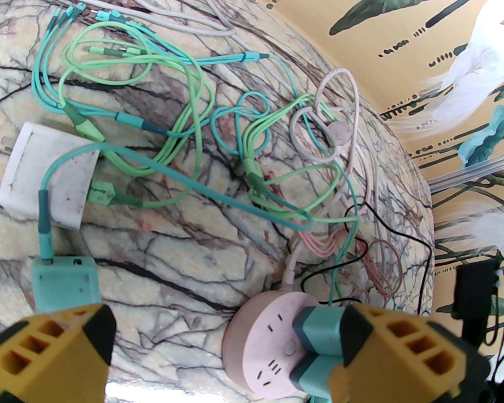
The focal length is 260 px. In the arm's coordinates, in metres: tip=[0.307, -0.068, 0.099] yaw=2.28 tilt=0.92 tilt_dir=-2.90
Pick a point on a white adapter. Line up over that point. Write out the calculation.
White adapter: at (39, 145)
Going straight down, the gripper lands at: (148, 296)
Gap right in the picture ≈ -0.085 m
Gap up in the picture ≈ 0.081 m
Picture right, in the arm's axes = (cos(yaw), sin(yaw)) = (cos(2.28), sin(2.28)) = (-0.651, 0.759)
Picture up, in the arm's axes = (-sin(yaw), cos(yaw)) = (-0.759, -0.651)
Move = gap right · picture right + gap up · picture up = -0.085 · (-0.651, 0.759) + 0.081 · (-0.759, -0.651) = (-0.006, -0.117) m
Target = tip + move = (0.307, -0.068) + (-0.006, -0.117) = (0.301, -0.185) m
Distance to move = √((-0.006)² + (-0.117)²) = 0.117 m
Already lined up (within 0.02 m)? 0.117 ≥ 0.02, so no
